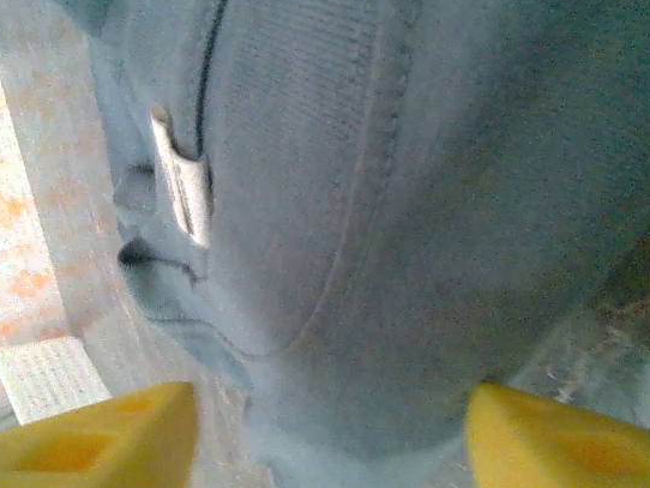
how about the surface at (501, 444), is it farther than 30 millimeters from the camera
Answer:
Yes.
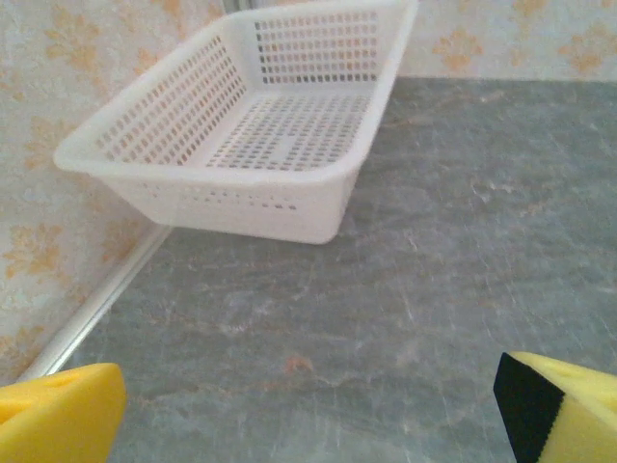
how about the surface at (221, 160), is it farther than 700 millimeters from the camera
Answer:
No.
